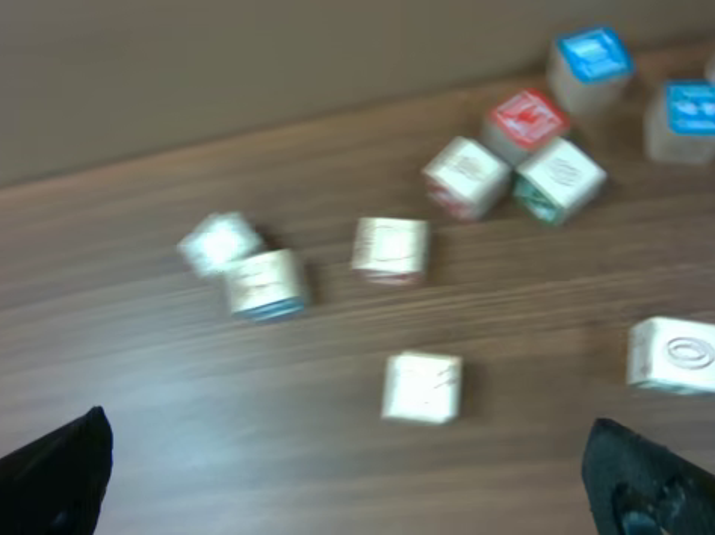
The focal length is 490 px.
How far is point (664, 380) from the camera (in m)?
0.222
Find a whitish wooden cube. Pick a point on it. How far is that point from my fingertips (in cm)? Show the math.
Where the fingertips would meet: at (346, 441), depth ≈ 9.5 cm
Whitish wooden cube: at (676, 348), depth ≈ 22.5 cm
Forward = object depth − fingertip depth = 22.5 − 9.5 = 13.0 cm
Right of the fingertips ≈ 15.2 cm
Down from the fingertips ≈ 0.5 cm
Distance = √(forward² + right² + down²) = √(13.0² + 15.2² + 0.5²) = 20.0 cm
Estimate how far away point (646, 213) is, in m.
0.276
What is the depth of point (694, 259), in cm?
26.3
